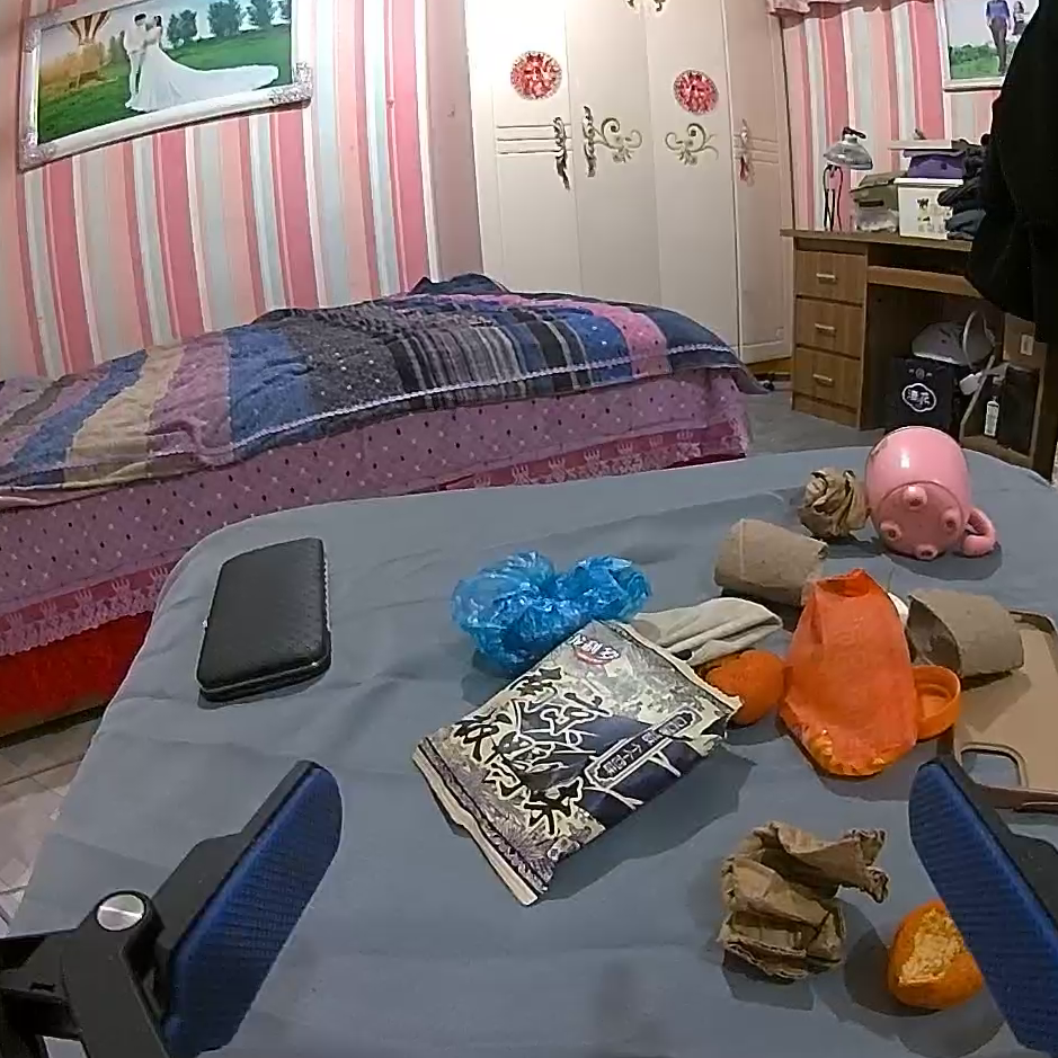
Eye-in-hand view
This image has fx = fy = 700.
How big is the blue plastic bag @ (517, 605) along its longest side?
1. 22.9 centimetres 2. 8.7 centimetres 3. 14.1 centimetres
2. 8.7 centimetres
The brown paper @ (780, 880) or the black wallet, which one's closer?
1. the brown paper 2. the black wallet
1. the brown paper
